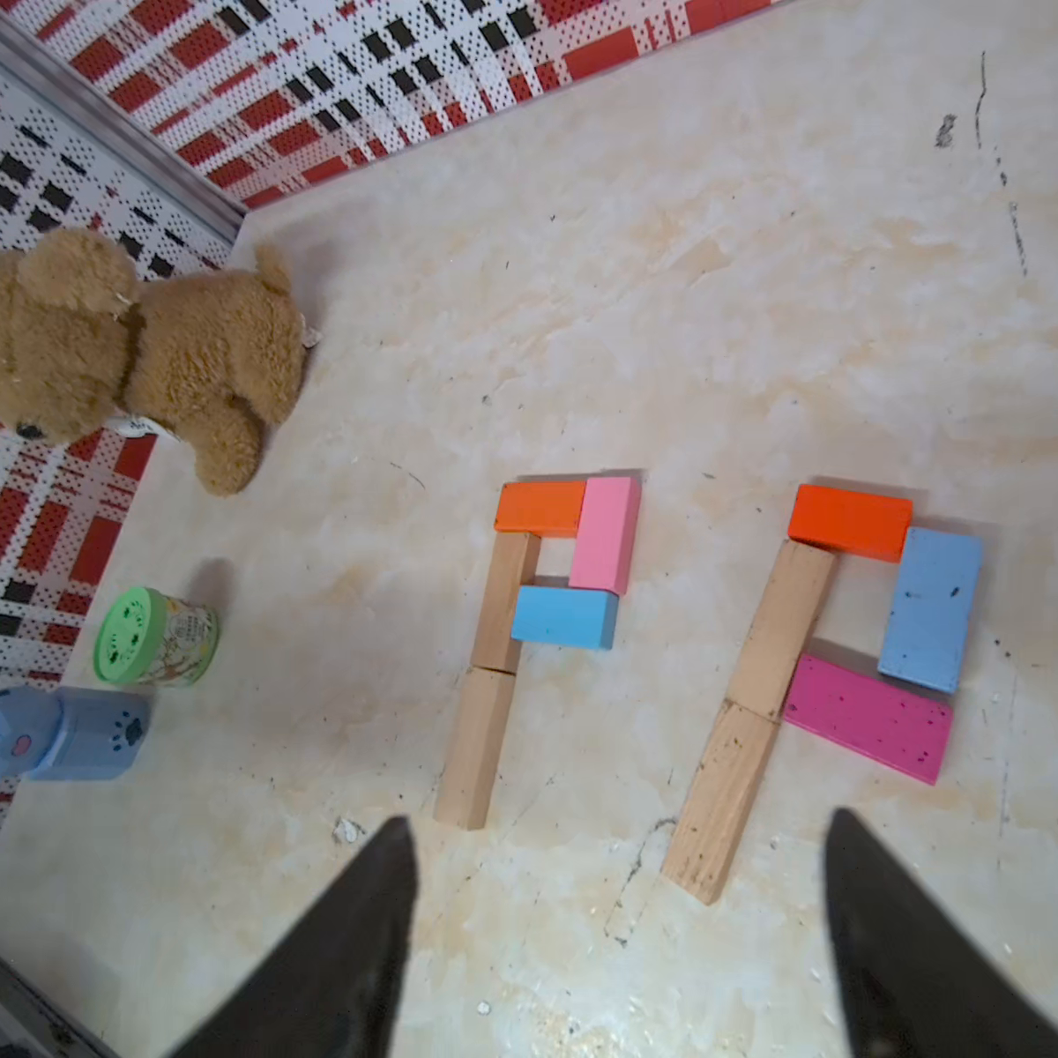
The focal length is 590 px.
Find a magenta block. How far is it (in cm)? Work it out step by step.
Pixel: (868, 718)
Opposite edges: (855, 752), (883, 681)
Apparent size = √((883 - 855)² + (752 - 681)²) = 76 px
Actual size ≈ 2.9 cm
Distance from the camera = focal length · actual size / apparent size = 590 · 2.9 / 76 = 22.5 cm
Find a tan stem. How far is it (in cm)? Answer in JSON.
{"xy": [751, 707], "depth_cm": 26.5}
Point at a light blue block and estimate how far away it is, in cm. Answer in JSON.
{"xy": [566, 615], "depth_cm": 32.0}
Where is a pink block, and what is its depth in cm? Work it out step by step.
Pixel: (607, 532)
Opposite edges: (596, 590), (614, 476)
Apparent size = √((614 - 596)² + (590 - 476)²) = 115 px
Actual size ≈ 6.1 cm
Distance from the camera = focal length · actual size / apparent size = 590 · 6.1 / 115 = 31.3 cm
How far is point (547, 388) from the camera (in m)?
0.399
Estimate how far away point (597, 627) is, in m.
0.311
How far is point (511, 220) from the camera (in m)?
0.478
